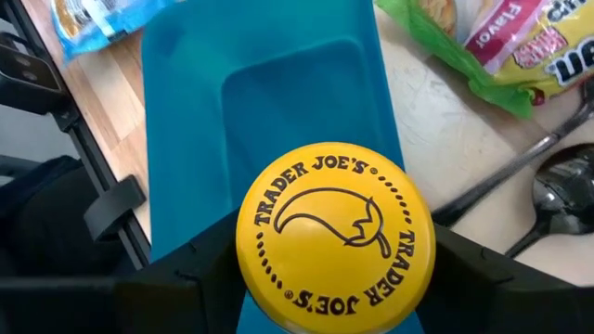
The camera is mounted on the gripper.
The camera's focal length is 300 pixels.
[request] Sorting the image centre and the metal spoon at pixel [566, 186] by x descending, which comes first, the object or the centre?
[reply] the object
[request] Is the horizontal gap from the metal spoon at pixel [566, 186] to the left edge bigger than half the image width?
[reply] yes
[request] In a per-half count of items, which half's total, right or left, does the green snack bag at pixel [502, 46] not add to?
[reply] left
